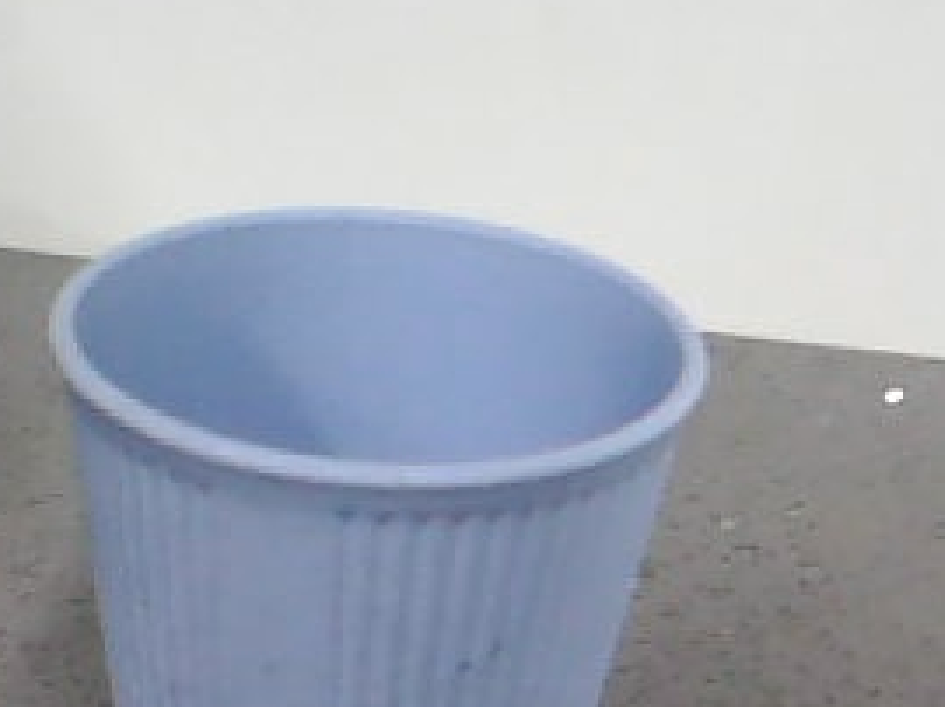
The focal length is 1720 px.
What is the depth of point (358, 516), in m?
0.182
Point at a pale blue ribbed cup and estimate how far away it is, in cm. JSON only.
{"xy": [299, 379], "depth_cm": 25.1}
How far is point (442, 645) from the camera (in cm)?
19.2
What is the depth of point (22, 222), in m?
0.511
